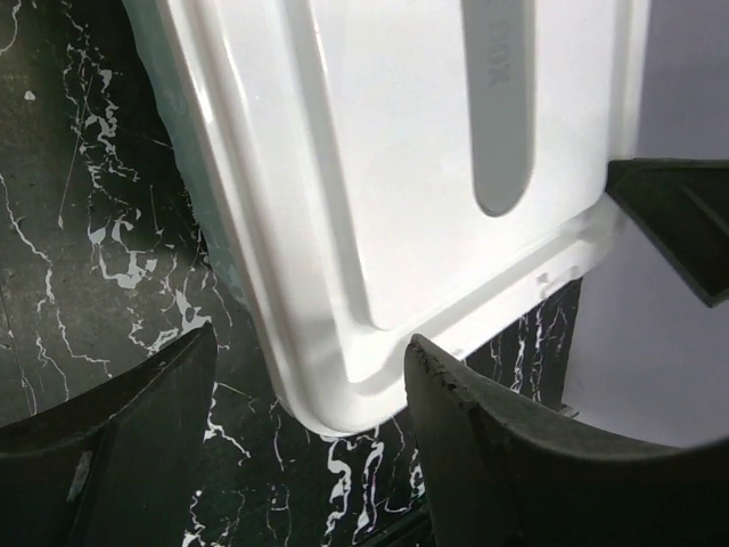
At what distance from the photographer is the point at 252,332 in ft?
1.091

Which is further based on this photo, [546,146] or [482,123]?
[546,146]

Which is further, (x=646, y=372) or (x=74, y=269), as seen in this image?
(x=646, y=372)

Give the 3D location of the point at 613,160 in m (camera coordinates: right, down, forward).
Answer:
(0.120, -0.055, 0.251)

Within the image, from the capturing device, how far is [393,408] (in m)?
0.187

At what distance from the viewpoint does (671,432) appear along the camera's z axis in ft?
2.058

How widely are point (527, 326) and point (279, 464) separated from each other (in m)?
0.331

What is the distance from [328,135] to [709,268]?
0.605 ft

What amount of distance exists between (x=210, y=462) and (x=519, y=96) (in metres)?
0.299

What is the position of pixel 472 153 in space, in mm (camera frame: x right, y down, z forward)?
(39, -44, 186)

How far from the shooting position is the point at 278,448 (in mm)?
378

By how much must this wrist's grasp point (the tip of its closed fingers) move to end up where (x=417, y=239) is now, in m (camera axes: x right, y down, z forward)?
(0.036, -0.031, 0.029)

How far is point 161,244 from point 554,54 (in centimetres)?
21.7

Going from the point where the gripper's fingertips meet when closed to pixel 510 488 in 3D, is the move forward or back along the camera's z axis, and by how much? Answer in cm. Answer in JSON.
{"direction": "back", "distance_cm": 7.9}

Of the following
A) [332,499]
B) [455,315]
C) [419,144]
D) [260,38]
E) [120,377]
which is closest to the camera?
[120,377]

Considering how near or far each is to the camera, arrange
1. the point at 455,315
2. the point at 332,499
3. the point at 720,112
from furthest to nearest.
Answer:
1. the point at 720,112
2. the point at 332,499
3. the point at 455,315

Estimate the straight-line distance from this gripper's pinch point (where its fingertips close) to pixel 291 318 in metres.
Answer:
0.007

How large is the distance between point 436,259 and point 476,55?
2.84 inches

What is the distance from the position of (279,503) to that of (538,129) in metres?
0.340

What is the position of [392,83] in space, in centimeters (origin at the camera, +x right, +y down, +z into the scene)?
(0.8, -5.8, 15.2)

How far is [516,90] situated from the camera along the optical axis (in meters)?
0.193

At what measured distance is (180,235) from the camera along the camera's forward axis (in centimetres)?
28.1

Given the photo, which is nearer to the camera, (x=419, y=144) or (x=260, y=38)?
(x=260, y=38)

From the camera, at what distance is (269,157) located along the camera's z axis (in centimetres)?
13.1

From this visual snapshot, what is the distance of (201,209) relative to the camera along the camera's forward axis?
0.279 meters

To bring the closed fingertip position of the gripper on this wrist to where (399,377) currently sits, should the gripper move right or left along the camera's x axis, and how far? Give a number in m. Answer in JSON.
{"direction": "right", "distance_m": 0.030}

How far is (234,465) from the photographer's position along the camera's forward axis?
354 mm
